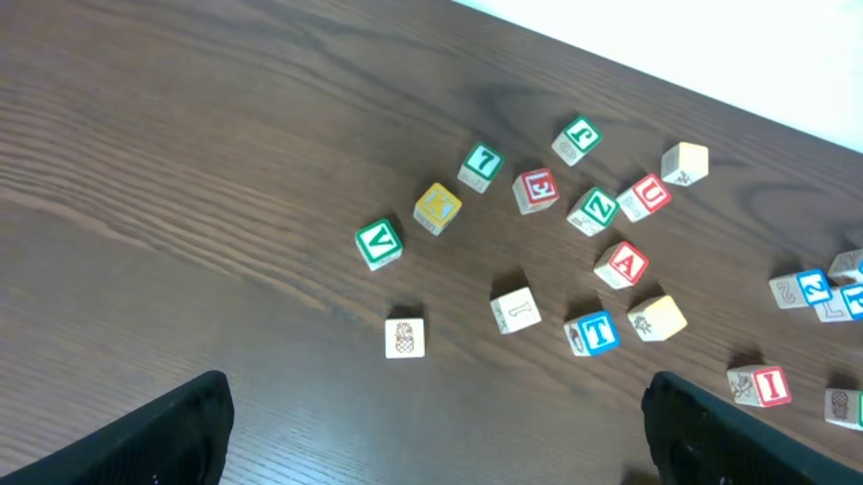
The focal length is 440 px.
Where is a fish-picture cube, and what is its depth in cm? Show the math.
Position in the image: (483, 162)
Endpoints: (469, 185), (492, 150)
Size in pixels = √((492 - 469)² + (185 - 150)²) = 42 px
Actual size ≈ 3.7 cm
Depth = focal length · actual size / size in pixels = 440 · 3.7 / 42 = 38.8 cm
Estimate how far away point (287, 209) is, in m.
0.39
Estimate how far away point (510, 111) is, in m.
0.45
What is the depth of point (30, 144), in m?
0.38
